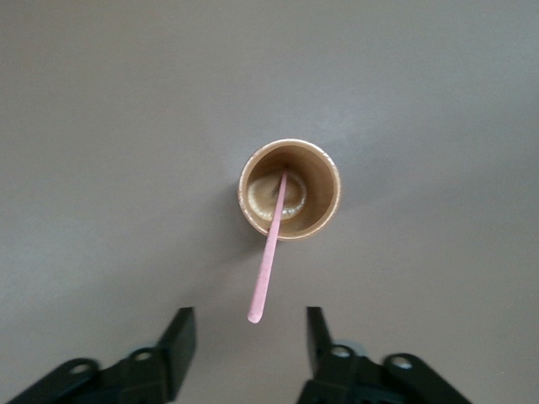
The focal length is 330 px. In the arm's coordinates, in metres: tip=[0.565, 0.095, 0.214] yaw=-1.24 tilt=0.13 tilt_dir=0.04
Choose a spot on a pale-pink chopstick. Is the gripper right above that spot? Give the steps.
Pale-pink chopstick: pixel (261, 289)
Spot straight below the gripper: (250, 309)
Error right in the image ≈ 0.006 m
Error up in the image ≈ 0.008 m
Image right, in the arm's axes = (cos(yaw), sin(yaw)) = (cos(-1.24), sin(-1.24)) = (0.325, -0.946)
Image up, in the arm's axes = (-sin(yaw), cos(yaw)) = (0.946, 0.325)
Move = error right × image right + error up × image up = 0.006 × (0.325, -0.946) + 0.008 × (0.946, 0.325) = (0.010, -0.003) m
Goal = tip + move = (0.565, 0.095) + (0.010, -0.003) = (0.575, 0.092) m
Distance to move = √(0.010² + (-0.003)²) = 0.010 m
Lined up (within 0.02 m)? 0.010 < 0.02, so yes
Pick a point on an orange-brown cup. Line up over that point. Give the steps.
Orange-brown cup: pixel (313, 184)
Spot straight below the gripper: (250, 309)
Error right in the image ≈ 0.060 m
Error up in the image ≈ 0.079 m
Image right, in the arm's axes = (cos(yaw), sin(yaw)) = (cos(-1.24), sin(-1.24)) = (0.325, -0.946)
Image up, in the arm's axes = (-sin(yaw), cos(yaw)) = (0.946, 0.325)
Move = error right × image right + error up × image up = 0.060 × (0.325, -0.946) + 0.079 × (0.946, 0.325) = (0.094, -0.031) m
Goal = tip + move = (0.565, 0.095) + (0.094, -0.031) = (0.659, 0.064) m
Distance to move = √(0.094² + (-0.031)²) = 0.099 m
Lined up before moving (within 0.02 m)? 0.099 ≥ 0.02, so no
